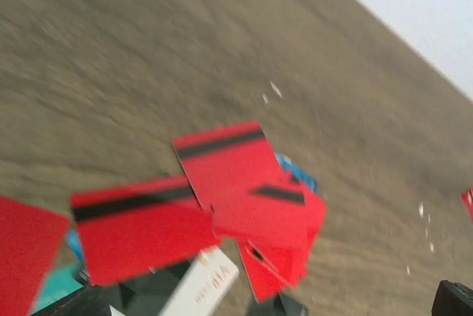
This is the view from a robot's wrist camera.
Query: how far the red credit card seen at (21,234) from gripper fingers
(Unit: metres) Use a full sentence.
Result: Measured from the fingertips, the red credit card seen at (21,234) is 0.153 m away.
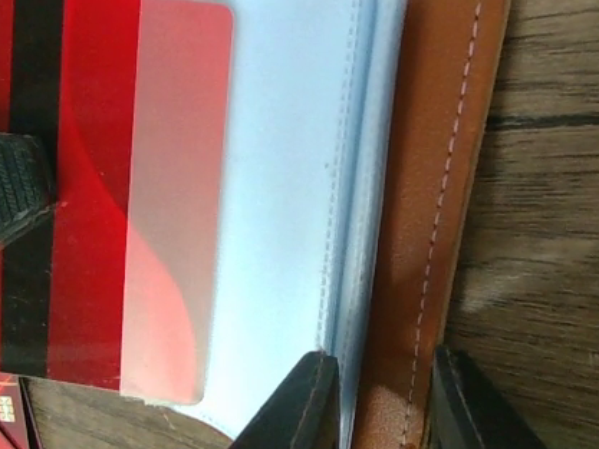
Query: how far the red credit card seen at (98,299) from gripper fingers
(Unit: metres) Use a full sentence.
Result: Measured from the fingertips, the red credit card seen at (98,299) is 0.065 m away.
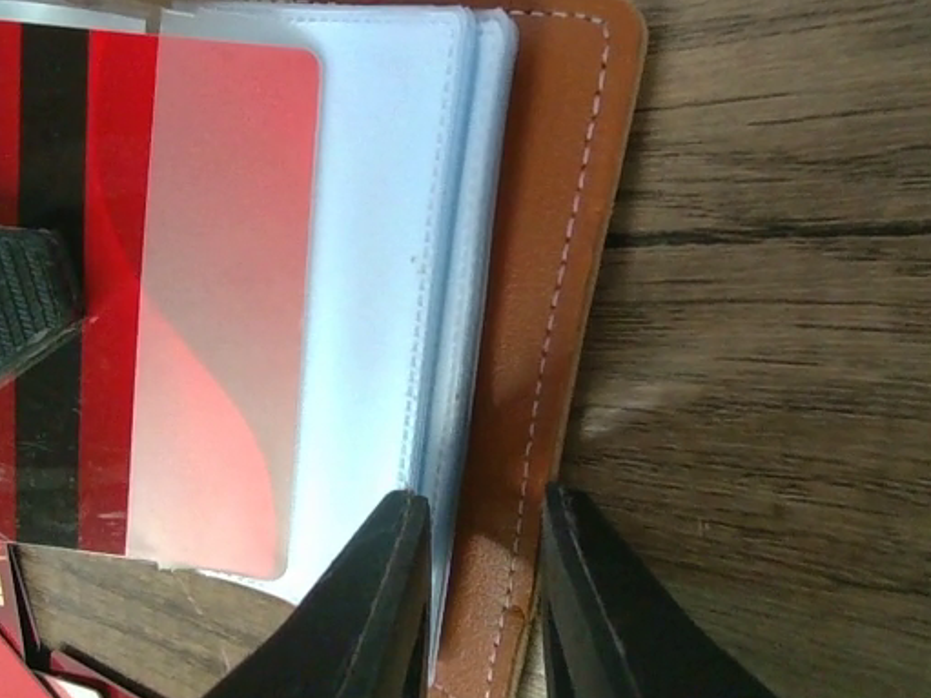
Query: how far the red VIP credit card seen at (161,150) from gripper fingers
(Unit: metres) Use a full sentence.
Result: Measured from the fingertips, the red VIP credit card seen at (161,150) is 0.073 m away.
